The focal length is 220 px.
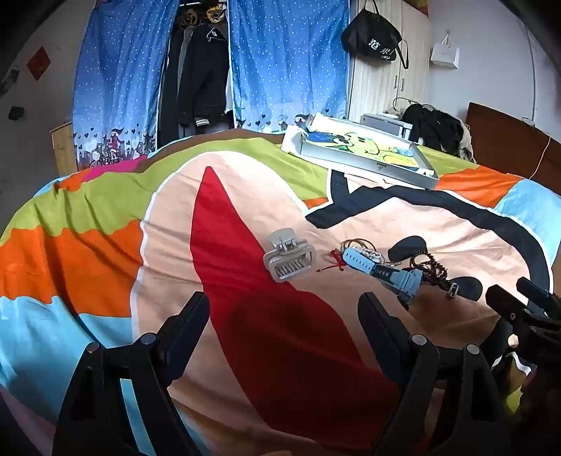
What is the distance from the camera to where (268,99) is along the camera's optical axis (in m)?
0.972

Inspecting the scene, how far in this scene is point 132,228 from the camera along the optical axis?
0.278m

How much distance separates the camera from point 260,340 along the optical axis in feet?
0.549

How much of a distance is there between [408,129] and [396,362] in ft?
3.683

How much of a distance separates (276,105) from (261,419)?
4.002 ft

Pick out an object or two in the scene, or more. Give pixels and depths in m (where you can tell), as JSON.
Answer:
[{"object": "blue watch", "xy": [389, 272], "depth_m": 0.238}, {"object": "red cord", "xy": [333, 261]}, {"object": "grey open box", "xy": [364, 150], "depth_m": 0.514}, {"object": "colourful bedspread", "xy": [245, 196], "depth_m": 0.361}, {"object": "dark bead necklace", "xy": [433, 268]}]

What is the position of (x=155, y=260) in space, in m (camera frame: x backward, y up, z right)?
(-0.253, -0.032, -0.171)

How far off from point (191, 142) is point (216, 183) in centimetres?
20.9

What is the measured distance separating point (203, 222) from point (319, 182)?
22.3cm

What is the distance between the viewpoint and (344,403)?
11.7 centimetres

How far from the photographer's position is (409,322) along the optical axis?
0.186m

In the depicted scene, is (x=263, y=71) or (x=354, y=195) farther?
(x=263, y=71)

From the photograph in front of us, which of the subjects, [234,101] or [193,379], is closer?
[193,379]

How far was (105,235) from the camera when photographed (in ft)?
0.895

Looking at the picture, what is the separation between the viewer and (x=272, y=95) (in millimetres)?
966

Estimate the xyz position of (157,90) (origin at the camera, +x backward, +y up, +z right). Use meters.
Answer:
(-0.765, 0.739, -0.630)

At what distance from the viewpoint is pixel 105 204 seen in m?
0.310

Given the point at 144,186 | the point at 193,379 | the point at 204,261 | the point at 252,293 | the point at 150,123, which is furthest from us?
the point at 150,123
